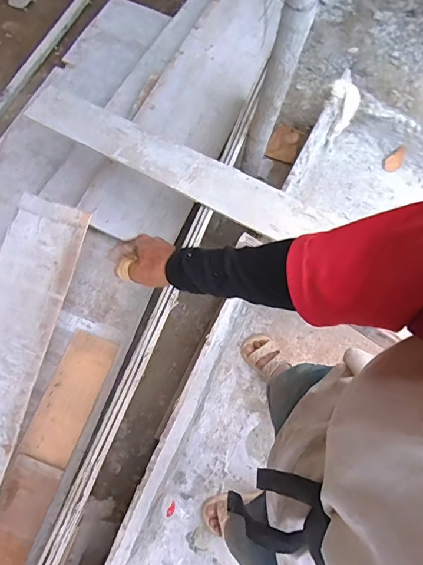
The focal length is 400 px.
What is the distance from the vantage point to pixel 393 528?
0.225 m

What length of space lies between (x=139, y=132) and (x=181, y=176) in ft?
0.753

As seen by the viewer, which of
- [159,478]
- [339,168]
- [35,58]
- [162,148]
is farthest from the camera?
[35,58]

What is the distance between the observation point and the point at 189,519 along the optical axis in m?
1.269

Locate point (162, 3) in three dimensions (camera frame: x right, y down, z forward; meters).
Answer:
(-0.277, -1.592, 2.275)

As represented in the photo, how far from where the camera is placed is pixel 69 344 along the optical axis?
135.5 centimetres

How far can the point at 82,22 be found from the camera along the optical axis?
6.854 ft

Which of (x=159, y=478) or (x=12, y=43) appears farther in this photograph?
(x=12, y=43)

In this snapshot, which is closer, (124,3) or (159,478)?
(159,478)

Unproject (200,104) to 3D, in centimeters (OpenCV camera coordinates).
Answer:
(-4.8, -77.8, 174.6)

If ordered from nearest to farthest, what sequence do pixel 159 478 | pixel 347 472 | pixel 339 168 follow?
pixel 347 472 < pixel 159 478 < pixel 339 168

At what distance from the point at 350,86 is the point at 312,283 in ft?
4.195

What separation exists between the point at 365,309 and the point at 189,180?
935mm

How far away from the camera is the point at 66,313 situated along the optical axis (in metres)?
1.380

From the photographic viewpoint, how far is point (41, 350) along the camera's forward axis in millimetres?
1030

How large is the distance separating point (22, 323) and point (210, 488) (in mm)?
789

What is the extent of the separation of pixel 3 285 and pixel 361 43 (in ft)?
6.518

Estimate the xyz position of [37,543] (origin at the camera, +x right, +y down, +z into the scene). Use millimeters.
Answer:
(-560, 839, 1283)

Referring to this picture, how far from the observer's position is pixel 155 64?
1792mm

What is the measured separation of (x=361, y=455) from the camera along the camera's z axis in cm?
27.7

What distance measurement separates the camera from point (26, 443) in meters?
1.264

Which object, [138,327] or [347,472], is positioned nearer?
[347,472]

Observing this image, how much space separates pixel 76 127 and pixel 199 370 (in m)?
0.913
